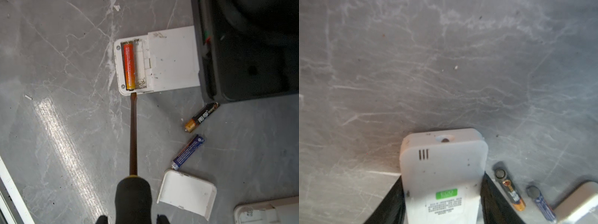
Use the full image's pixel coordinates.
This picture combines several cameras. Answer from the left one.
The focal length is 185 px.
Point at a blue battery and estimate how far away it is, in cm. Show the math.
Pixel: (188, 152)
Opposite edges: (172, 168), (201, 136)
Size in the image = sqrt((201 - 172)**2 + (168 - 136)**2) = 43 px
True size ~ 4.4 cm
Depth = focal length * true size / size in the image = 185 * 4.4 / 43 = 18.9 cm
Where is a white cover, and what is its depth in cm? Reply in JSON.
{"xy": [186, 194], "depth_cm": 20.1}
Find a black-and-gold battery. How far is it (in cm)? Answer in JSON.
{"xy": [200, 117], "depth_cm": 19.2}
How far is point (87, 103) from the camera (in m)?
0.208
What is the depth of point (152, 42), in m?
0.201
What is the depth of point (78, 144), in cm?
20.9
